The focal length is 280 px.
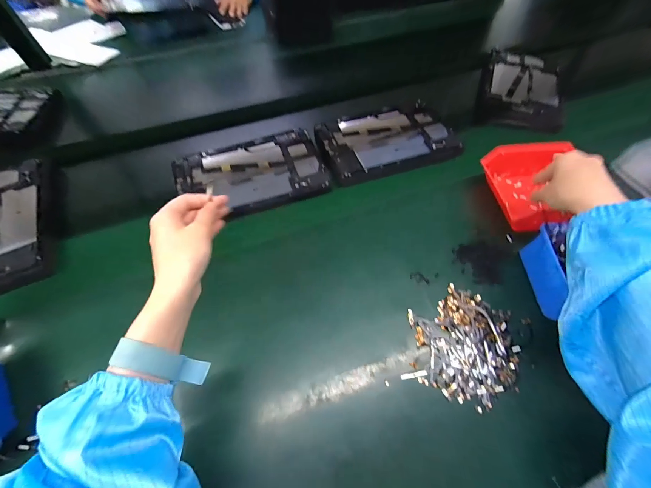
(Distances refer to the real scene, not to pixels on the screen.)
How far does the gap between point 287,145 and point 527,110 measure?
19.04 inches

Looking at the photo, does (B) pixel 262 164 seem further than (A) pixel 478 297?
Yes

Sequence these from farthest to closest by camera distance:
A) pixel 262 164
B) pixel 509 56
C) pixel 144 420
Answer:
pixel 509 56
pixel 262 164
pixel 144 420

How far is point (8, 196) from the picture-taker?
0.458 metres

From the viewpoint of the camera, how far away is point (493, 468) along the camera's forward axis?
0.289 m

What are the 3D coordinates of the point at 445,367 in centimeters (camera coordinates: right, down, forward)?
(14.1, 14.6, 33.4)

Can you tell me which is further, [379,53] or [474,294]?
[379,53]

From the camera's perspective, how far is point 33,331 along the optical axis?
372 mm

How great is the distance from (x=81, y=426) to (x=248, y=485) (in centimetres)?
21.4

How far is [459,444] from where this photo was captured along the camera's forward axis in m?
0.298

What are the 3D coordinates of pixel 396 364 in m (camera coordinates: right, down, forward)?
(0.086, 0.145, 0.340)

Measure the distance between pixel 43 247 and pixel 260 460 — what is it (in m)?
0.424

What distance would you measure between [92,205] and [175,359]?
48.0 centimetres

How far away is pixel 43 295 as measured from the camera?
15.51 inches

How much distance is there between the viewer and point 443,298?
378 millimetres

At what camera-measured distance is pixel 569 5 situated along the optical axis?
3.871 feet

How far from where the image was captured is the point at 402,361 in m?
0.340

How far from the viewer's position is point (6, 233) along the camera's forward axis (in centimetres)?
42.0

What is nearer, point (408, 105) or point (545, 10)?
point (408, 105)

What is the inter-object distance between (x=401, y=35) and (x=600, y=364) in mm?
856

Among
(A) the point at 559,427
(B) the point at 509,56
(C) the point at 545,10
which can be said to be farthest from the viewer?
(C) the point at 545,10

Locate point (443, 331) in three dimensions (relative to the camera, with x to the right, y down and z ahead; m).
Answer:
(0.148, 0.109, 0.356)

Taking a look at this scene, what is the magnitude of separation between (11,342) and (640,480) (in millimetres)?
650
